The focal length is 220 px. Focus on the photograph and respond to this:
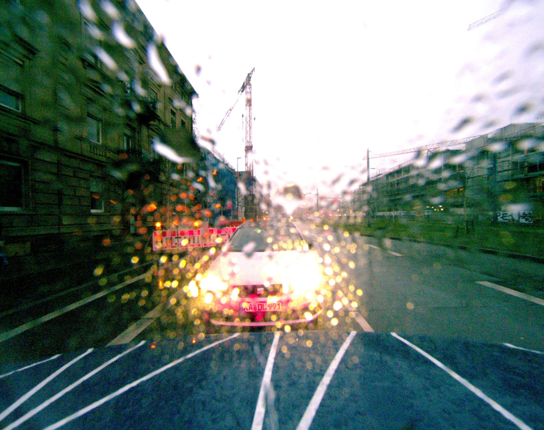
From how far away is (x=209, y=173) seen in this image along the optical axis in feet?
81.1

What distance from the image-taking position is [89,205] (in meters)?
11.4

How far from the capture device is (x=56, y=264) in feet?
25.9

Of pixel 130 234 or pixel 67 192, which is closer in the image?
pixel 67 192

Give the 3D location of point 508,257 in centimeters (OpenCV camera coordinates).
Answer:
(744, 135, 677)

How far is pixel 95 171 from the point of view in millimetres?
11793

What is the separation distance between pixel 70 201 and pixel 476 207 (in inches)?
2803

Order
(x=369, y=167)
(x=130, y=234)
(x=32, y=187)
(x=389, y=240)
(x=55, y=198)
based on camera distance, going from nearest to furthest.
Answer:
(x=32, y=187), (x=55, y=198), (x=389, y=240), (x=130, y=234), (x=369, y=167)

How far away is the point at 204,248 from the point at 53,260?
17.5 ft

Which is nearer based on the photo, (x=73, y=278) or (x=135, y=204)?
(x=73, y=278)

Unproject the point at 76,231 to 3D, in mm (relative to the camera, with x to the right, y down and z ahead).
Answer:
(-8916, 760, 10576)

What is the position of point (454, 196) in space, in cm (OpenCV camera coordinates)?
(5221, -514, 6214)

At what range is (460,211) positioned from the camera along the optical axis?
49.1 m

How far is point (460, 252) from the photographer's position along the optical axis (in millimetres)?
8353

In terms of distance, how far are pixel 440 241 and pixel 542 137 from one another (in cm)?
5162

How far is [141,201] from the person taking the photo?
1588 cm

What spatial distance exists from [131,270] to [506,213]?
5863 cm

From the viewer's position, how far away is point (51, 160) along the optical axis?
9.60 meters

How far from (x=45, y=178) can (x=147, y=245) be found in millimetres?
4593

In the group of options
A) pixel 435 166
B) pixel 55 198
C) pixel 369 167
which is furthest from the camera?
pixel 435 166

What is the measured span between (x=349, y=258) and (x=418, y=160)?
271 feet

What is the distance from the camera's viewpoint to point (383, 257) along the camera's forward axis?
321 inches

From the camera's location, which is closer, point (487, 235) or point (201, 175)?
point (487, 235)
